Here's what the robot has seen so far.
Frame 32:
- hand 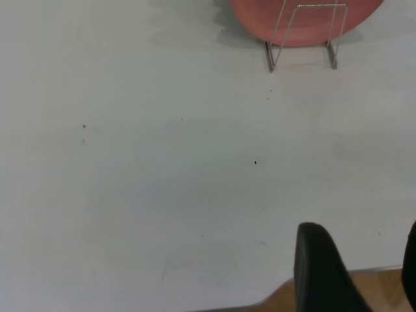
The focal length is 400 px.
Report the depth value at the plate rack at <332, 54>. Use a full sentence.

Measured from the camera, the plate rack at <332, 54> is 54.1 centimetres away.

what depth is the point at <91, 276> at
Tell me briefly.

The depth of the point at <91, 276> is 41.5 centimetres.

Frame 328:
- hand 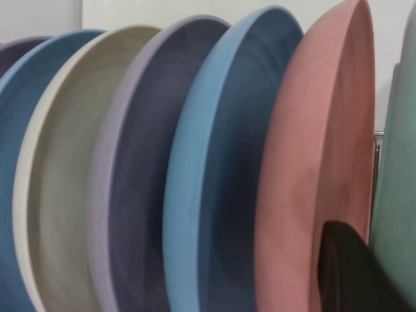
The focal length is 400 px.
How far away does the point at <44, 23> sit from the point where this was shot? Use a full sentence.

The distance between the lens and the point at <44, 23> is 39.1 centimetres.

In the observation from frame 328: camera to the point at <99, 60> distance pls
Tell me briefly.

The depth of the point at <99, 60> is 20.7 centimetres.

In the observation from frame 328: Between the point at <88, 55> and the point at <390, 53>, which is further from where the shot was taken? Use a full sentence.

Of the point at <390, 53> and the point at <88, 55>, the one sitting further away is the point at <390, 53>.

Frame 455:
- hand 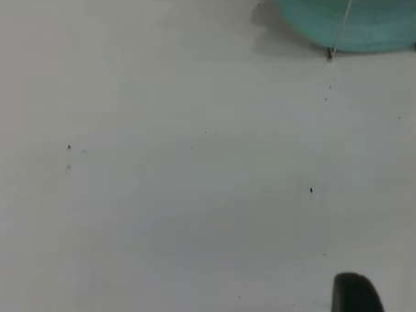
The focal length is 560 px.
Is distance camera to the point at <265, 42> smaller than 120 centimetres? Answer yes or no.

Yes

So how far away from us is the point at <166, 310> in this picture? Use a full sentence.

Measured from the camera, the point at <166, 310> is 42.8 centimetres away.

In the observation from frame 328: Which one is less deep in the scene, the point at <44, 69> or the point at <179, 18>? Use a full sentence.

Between the point at <44, 69> and the point at <179, 18>, the one that comes first in depth is the point at <44, 69>.

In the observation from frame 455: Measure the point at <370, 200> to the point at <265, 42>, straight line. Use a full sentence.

The distance from the point at <370, 200> to the point at <265, 42> is 18.7 centimetres.

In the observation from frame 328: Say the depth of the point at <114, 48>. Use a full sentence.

The estimated depth of the point at <114, 48> from the camera is 21.4 centimetres.

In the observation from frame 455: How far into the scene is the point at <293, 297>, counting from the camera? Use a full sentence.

Relative to the camera, the point at <293, 297> sits at a depth of 42.4 centimetres.

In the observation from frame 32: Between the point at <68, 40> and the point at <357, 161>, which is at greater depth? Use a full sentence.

Of the point at <68, 40> and the point at <357, 161>, the one sitting further away is the point at <68, 40>.

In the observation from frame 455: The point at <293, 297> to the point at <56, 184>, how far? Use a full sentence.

A string stretched from the point at <293, 297> to the point at <56, 184> would measure 22.1 centimetres.

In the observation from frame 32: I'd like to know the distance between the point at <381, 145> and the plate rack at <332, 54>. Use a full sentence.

The segment joining the point at <381, 145> and the plate rack at <332, 54> has a length of 14.3 centimetres.

